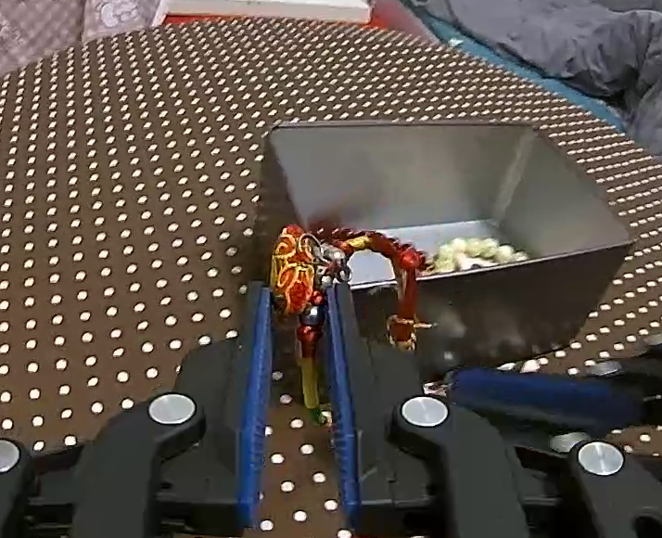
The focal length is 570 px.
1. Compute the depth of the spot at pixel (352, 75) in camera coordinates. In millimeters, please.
423 mm
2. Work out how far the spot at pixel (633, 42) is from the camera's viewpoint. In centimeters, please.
103.1 cm
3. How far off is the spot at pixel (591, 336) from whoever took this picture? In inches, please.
10.5 in
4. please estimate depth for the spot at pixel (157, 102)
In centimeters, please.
34.7 cm
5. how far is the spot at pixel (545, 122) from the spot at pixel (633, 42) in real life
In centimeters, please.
84.2 cm
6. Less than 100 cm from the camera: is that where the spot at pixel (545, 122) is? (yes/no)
yes
